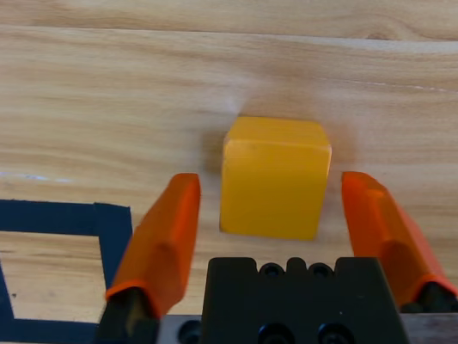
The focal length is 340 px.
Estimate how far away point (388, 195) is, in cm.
12.4
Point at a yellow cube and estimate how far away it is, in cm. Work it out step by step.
Location: (276, 164)
Endpoints: (222, 173), (325, 182)
Apparent span = sqrt((325 - 222)^2 + (182 - 173)^2) = 103 px
Real span ≈ 3.7 cm
Depth = focal length * real span / apparent span = 340 * 3.7 / 103 = 12.2 cm
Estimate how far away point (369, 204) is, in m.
0.12
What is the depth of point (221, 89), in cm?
15.4
